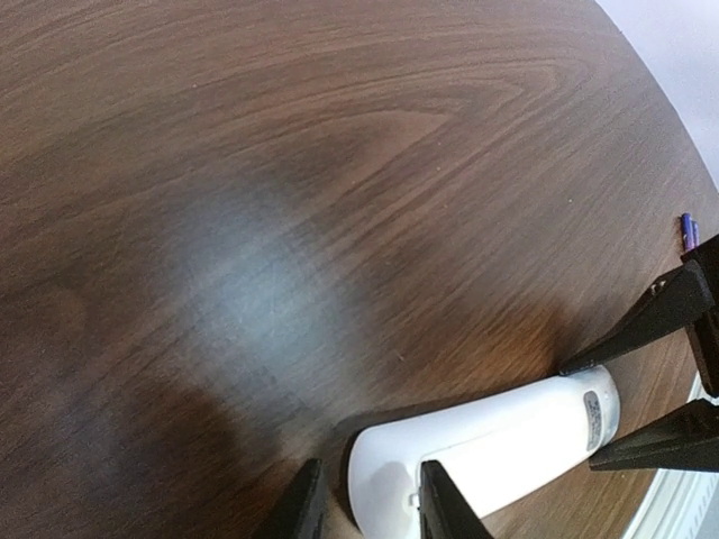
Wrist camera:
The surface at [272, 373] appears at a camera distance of 11.9 cm.
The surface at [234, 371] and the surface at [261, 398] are 1.2 cm apart.
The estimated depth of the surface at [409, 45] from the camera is 18.4 cm.
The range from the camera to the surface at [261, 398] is 11.5 cm.
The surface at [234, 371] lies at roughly 11.4 cm from the camera.
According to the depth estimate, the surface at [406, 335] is 14.0 cm from the camera.
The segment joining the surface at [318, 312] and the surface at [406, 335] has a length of 3.4 cm.
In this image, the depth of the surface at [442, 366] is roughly 14.2 cm.
